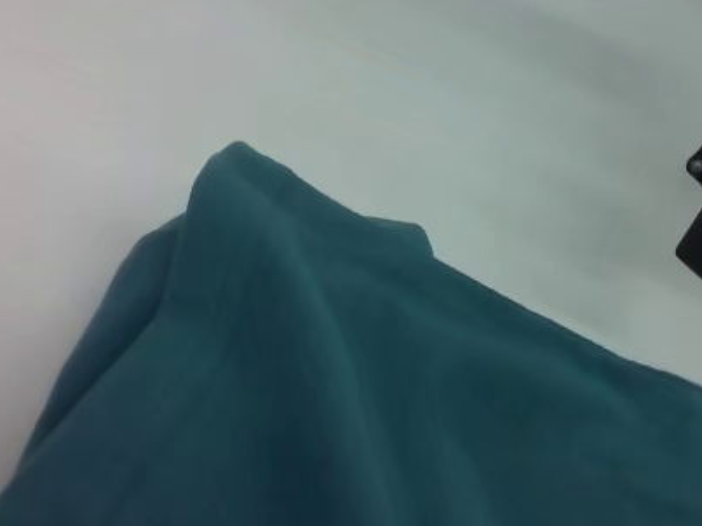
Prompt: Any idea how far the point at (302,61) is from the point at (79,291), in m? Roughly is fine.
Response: 0.19 m

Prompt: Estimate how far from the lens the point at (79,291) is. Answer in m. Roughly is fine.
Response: 0.35 m

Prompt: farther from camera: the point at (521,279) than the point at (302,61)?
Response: no

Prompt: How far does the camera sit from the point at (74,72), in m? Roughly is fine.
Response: 0.44 m

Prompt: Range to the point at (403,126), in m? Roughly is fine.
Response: 0.47 m

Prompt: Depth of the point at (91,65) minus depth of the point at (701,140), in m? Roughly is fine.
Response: -0.08 m

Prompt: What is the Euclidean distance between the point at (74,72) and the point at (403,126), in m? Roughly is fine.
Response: 0.14 m

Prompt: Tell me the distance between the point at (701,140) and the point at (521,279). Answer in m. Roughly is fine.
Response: 0.18 m

